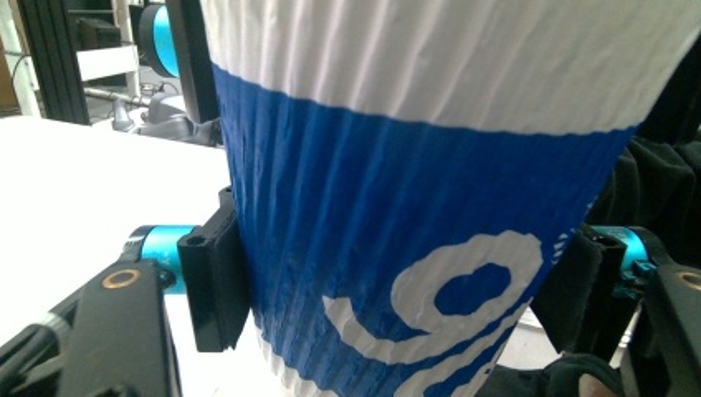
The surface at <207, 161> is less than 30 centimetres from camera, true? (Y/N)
N
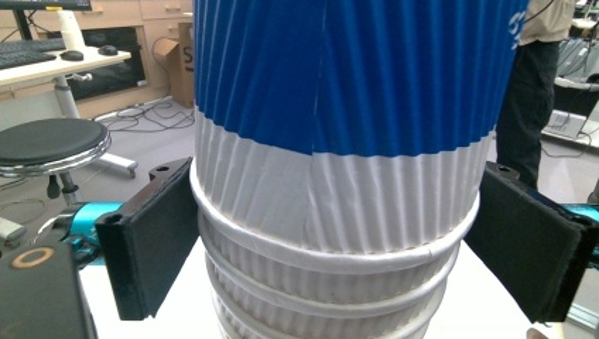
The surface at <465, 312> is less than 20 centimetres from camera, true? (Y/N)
N
